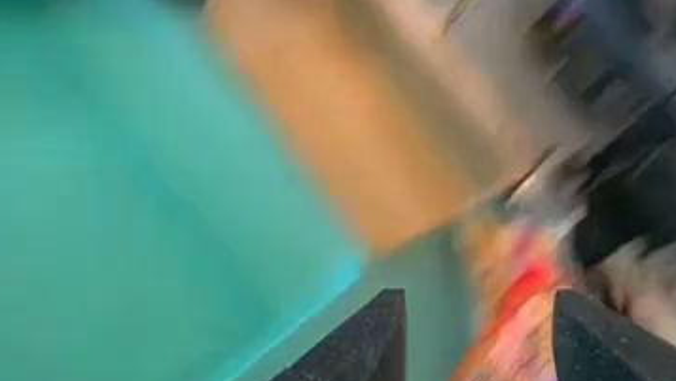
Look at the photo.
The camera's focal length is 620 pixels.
In this image, the depth of the surface at 14,143 is roughly 0.334 metres.
Looking through the camera, the surface at 569,173 is about 0.676 metres away.
Seen from the camera, the surface at 324,82 lies at a depth of 0.530 metres.
Measured from the camera, the surface at 364,362 is 0.075 metres away.
The surface at 462,167 sits 0.560 metres from the camera.
